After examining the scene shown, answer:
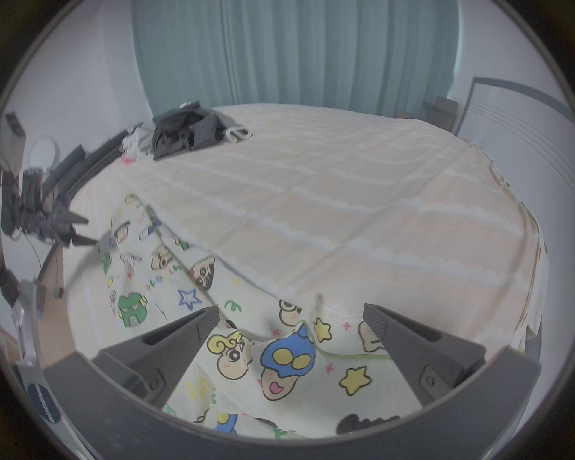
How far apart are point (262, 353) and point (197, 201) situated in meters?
0.273

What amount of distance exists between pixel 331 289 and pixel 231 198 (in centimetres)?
22.1

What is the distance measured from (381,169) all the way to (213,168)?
14.76 inches

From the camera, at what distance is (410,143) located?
28.1 centimetres

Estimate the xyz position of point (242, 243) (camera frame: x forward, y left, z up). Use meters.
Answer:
(0.204, 0.060, -0.018)

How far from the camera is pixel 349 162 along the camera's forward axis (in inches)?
11.37

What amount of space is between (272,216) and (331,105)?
1.300 m

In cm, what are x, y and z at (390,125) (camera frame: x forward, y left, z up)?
(40.9, -35.8, 36.1)

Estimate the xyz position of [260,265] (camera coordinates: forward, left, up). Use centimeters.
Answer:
(18.2, 3.2, -4.2)

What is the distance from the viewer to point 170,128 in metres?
0.409

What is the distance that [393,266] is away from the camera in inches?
5.60

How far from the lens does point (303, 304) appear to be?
14.6cm

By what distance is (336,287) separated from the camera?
0.150 m

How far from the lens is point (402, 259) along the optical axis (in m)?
0.142

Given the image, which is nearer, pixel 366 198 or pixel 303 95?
pixel 366 198

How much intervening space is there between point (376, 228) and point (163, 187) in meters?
0.457

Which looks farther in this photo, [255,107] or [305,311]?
[255,107]

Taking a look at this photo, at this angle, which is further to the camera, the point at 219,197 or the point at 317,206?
the point at 219,197

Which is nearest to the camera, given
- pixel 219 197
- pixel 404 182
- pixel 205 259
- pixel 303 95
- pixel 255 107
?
pixel 205 259

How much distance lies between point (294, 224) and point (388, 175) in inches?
7.74

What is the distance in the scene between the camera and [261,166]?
331 millimetres

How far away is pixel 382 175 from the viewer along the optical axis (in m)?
0.245

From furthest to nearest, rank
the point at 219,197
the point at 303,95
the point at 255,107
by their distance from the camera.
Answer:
the point at 303,95 > the point at 255,107 > the point at 219,197
